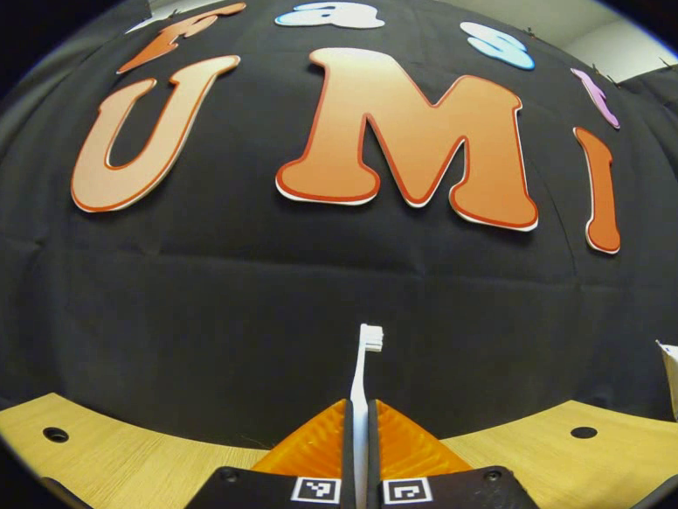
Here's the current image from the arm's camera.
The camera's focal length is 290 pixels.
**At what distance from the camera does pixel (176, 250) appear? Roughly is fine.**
The camera is 30 centimetres from pixel (176, 250).

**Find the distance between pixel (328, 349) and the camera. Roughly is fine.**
Somewhere near 32 centimetres.

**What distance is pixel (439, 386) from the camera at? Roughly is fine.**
Roughly 33 centimetres from the viewpoint.

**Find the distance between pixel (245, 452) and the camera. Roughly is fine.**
Approximately 29 centimetres.

